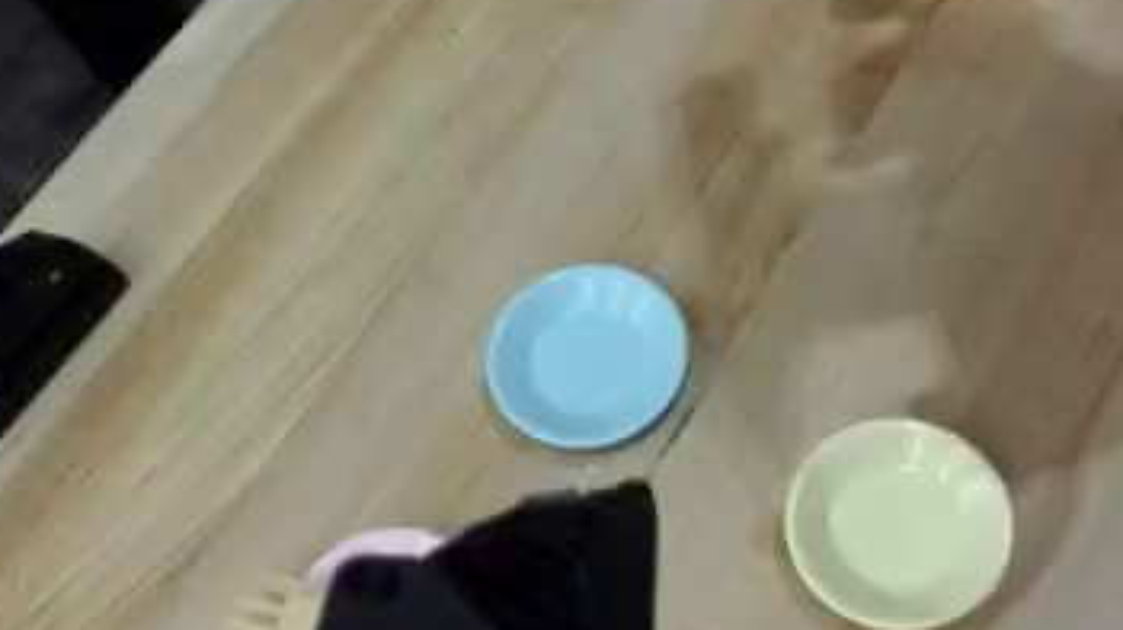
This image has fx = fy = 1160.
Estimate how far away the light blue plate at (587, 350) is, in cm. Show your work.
Actual size ≈ 7.8 cm
Opposite edges: (487, 358), (686, 358)
Apparent size = 686 − 487 = 199 px
Depth = focal length × actual size ÷ apparent size = 1160 × 7.8 ÷ 199 = 45.5 cm
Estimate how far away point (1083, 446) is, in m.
0.428
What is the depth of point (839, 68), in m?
0.506
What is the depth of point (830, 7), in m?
0.520
